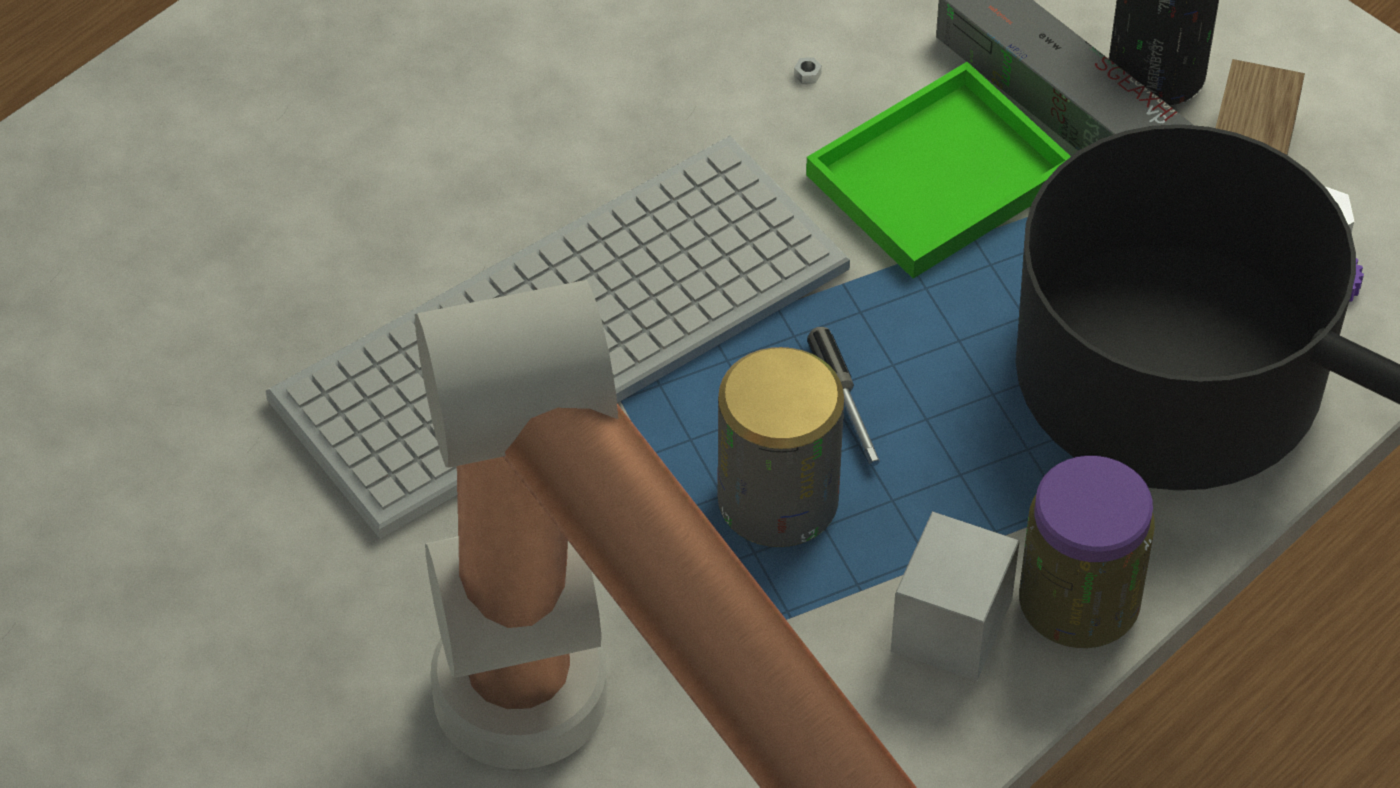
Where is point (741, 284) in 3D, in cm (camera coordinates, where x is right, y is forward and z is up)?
(2.6, 226.2, 6.9)

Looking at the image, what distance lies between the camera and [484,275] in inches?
89.37

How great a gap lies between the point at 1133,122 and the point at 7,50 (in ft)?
4.63

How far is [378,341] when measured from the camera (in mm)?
2234

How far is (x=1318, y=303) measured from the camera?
223.2 centimetres

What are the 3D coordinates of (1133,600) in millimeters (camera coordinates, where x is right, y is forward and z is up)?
(254, 2091, -121)

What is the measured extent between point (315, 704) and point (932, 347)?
0.46 m

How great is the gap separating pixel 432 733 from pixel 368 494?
16.8 centimetres

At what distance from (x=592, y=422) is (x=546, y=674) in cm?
35.0

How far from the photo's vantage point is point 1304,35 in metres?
2.41

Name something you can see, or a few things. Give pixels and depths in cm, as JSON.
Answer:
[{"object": "box", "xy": [1049, 69], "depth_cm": 233.9}, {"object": "pot", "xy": [1186, 299], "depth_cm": 227.0}]

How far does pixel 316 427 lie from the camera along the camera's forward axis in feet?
7.21

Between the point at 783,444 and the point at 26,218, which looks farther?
the point at 26,218

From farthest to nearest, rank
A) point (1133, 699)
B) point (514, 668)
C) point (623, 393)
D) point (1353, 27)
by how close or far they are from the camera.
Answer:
1. point (1133, 699)
2. point (1353, 27)
3. point (623, 393)
4. point (514, 668)

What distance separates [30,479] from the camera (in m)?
2.19

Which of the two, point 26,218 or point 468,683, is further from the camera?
point 26,218

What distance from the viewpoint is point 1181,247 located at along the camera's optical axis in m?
2.30

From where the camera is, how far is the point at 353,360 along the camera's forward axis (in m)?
2.23
